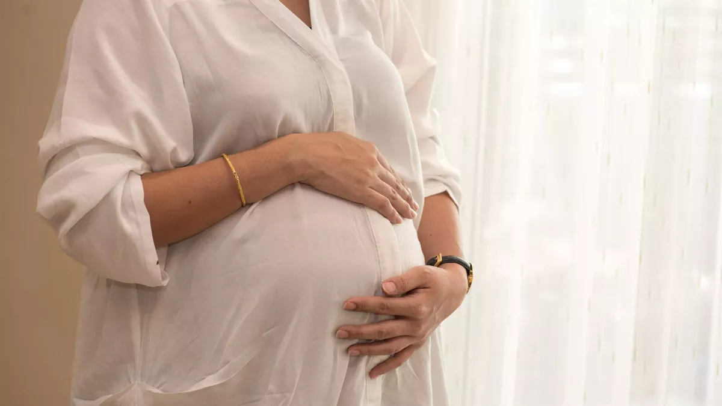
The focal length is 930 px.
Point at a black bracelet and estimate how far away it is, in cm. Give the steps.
Pixel: (453, 261)
Edge pixels: (429, 258), (473, 275)
Size in the image = sqrt((473 - 429)^2 + (275 - 258)^2) = 47 px
Physical size: about 5.2 cm
Distance from the camera = focal length * physical size / size in the image = 930 * 5.2 / 47 = 102.9 cm
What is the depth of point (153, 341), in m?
0.894
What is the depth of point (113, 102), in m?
0.855
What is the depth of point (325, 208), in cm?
91.5
